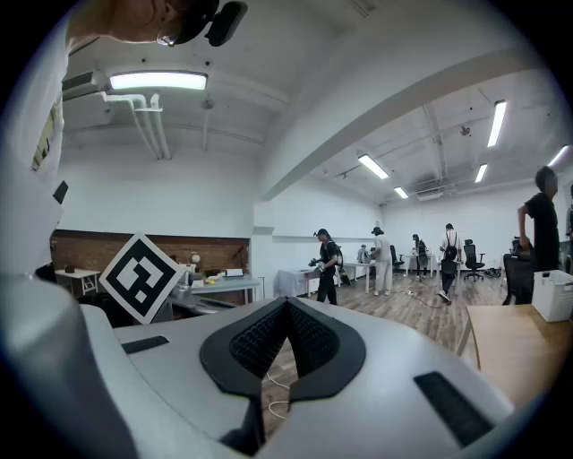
point <322, 108> depth (feet): 3
point <263, 253> camera distance (feet): 7
point <397, 305> or point <235, 111> in front: point <235, 111>
point <236, 219> depth (from camera) (feet): 6
point <199, 120> depth from viewpoint (feet): 4
measured depth of point <368, 300> (feet): 7
true distance point <263, 253> to point <235, 111> (feet): 6
